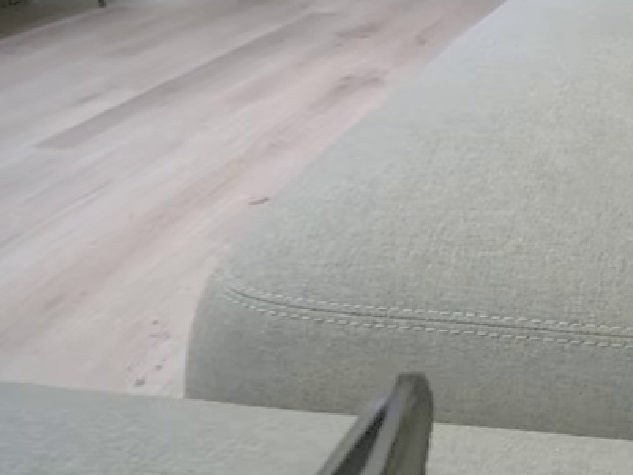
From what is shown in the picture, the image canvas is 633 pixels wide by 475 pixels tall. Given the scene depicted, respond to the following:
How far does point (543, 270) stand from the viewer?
375mm

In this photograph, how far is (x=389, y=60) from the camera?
2.103 meters

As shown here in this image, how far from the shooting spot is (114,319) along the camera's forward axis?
1.126 meters

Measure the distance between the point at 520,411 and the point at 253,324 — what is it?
0.480ft

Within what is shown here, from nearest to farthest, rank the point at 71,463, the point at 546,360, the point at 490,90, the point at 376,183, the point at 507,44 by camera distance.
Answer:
the point at 71,463
the point at 546,360
the point at 376,183
the point at 490,90
the point at 507,44

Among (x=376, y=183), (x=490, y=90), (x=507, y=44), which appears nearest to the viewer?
(x=376, y=183)

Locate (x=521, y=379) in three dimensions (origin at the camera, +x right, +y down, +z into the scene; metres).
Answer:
(0.093, 0.066, 0.356)

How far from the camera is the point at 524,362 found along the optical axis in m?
0.356

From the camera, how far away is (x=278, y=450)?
258 mm

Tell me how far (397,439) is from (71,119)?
1.925 meters

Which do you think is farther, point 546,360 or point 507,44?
point 507,44

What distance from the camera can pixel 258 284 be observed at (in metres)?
0.437

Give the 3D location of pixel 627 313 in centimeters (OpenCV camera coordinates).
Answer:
(14.1, 3.3, 34.3)

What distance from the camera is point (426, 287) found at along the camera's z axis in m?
0.392

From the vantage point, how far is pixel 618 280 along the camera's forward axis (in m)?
0.356

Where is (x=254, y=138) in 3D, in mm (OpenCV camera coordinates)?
(-109, -191, 1674)

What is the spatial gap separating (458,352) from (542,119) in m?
0.206

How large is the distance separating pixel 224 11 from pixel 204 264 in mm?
1737

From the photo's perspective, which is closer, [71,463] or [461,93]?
[71,463]

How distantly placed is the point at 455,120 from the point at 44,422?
336 mm

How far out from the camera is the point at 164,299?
45.59 inches

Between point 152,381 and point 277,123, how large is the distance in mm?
869
